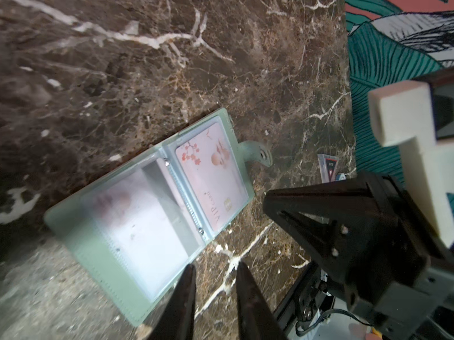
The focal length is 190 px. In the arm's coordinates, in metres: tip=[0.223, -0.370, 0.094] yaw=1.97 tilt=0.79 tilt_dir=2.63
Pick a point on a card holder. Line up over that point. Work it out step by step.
Card holder: pixel (137, 224)
Where the gripper would land: (155, 233)
Gap right in the picture: about -0.012 m
Gap up in the picture: about 0.010 m
Picture right, in the arm's axes = (cos(yaw), sin(yaw)) = (cos(1.97), sin(1.97)) = (-0.389, 0.921)
Picture up, in the arm's axes = (-sin(yaw), cos(yaw)) = (-0.921, -0.389)
Move = gap right * picture right + gap up * picture up = -0.012 * (-0.389, 0.921) + 0.010 * (-0.921, -0.389) = (-0.005, -0.015) m
Goal = tip + move = (0.223, -0.370) + (-0.005, -0.015) = (0.218, -0.385) m
Length of the move = sqrt((-0.005)^2 + (-0.015)^2) = 0.016 m
Lined up already (within 0.02 m)? 0.016 < 0.02, so yes
